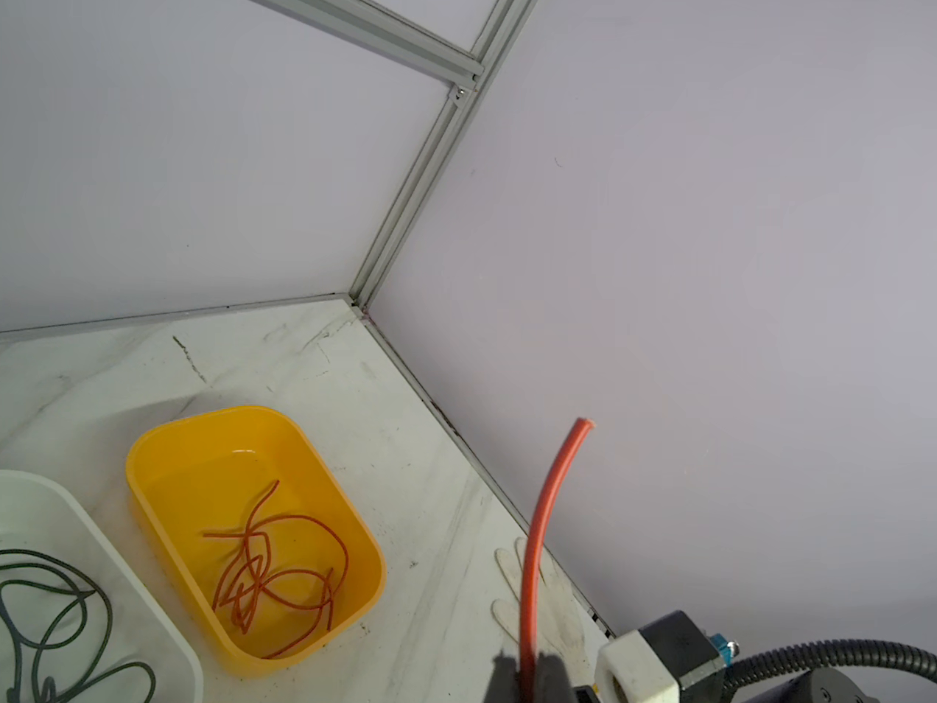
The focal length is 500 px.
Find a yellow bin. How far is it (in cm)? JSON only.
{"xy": [202, 465], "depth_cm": 52.7}
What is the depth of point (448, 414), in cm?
88.6
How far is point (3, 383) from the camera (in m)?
0.463
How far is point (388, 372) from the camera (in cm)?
79.7
